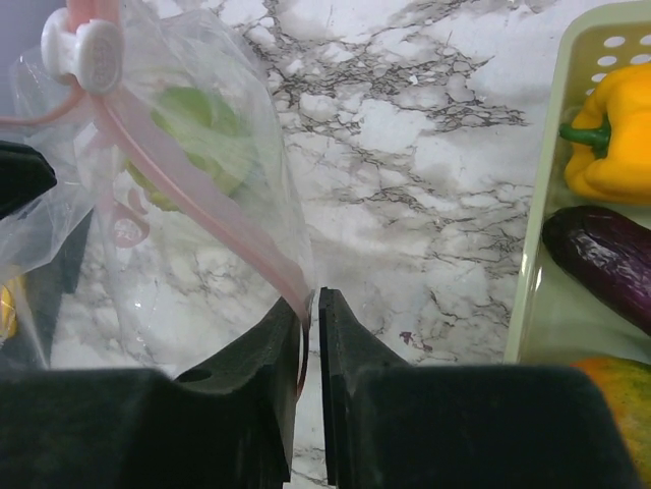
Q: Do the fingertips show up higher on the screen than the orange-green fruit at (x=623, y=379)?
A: Yes.
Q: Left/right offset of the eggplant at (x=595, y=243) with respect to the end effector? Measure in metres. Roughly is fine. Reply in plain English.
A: For the fingers to line up with the eggplant at (x=595, y=243), the hand should shift 0.15 metres right.
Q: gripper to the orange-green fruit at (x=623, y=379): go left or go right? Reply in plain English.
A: The side of the gripper that the orange-green fruit at (x=623, y=379) is on is the right.
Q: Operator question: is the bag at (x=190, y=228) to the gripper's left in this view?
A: yes
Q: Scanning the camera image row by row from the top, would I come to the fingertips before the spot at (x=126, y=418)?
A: Yes.
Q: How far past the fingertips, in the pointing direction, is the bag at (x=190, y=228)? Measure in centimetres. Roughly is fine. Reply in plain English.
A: The gripper's remaining advance to be level with the bag at (x=190, y=228) is 18 centimetres.
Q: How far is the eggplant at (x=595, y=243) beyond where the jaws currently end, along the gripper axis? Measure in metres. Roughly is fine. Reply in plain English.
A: The along-axis distance from the fingertips to the eggplant at (x=595, y=243) works out to 0.05 metres.
